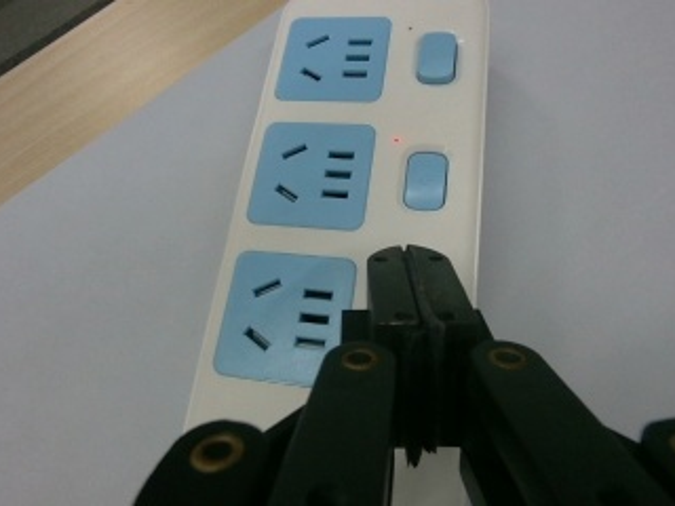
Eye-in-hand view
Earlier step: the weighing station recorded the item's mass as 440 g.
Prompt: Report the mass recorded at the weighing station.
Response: 440 g

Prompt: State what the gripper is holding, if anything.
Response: The gripper's jaws are closed with nothing visible held between them.

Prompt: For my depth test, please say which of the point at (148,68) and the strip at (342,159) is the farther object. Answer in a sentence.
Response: Given the point at (148,68) and the strip at (342,159), the farther one from the lens is the point at (148,68).

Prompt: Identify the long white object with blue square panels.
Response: It is a power strip with blue socket panels and switches.

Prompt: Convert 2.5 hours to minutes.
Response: 2.5 hours is 150 minutes.

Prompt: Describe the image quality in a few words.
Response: Slightly soft and grainy, with dim, even lighting.

